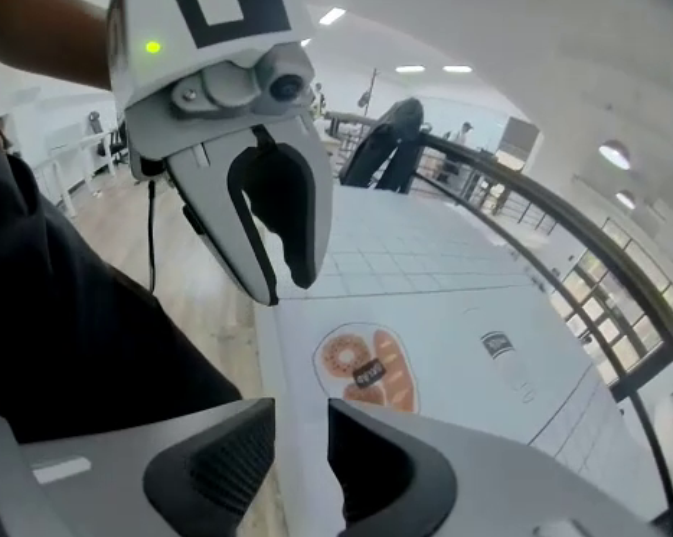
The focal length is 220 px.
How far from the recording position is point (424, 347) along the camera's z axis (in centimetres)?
29.5

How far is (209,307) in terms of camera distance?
1071 millimetres

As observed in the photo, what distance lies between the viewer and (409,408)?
8.62 inches

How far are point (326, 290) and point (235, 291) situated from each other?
105.3 centimetres

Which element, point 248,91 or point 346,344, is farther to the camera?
point 346,344

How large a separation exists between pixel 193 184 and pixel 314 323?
22.9cm

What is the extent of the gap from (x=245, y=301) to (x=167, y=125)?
1.213 meters

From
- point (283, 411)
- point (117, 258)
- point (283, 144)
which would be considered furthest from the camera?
point (117, 258)

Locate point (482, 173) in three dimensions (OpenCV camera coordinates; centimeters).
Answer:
(63.8, -41.8, 85.2)

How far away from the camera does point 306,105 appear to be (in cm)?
11.9

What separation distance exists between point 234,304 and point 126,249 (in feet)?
3.711

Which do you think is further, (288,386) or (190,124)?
(288,386)

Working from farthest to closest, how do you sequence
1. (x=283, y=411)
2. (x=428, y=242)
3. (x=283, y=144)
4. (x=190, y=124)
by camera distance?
(x=428, y=242) → (x=283, y=411) → (x=283, y=144) → (x=190, y=124)

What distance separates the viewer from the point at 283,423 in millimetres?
175

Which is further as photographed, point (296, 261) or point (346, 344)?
point (346, 344)

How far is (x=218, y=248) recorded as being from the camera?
0.098 metres

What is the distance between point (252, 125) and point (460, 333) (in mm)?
388

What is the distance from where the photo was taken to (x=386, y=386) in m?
0.234

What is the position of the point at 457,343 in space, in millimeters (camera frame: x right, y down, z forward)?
(194, 114, 316)

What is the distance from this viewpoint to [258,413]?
0.261ft

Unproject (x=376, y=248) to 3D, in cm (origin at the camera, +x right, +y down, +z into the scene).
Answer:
(8.7, -4.4, 47.3)

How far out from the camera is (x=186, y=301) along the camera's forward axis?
3.454 ft

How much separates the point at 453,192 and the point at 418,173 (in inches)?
8.61
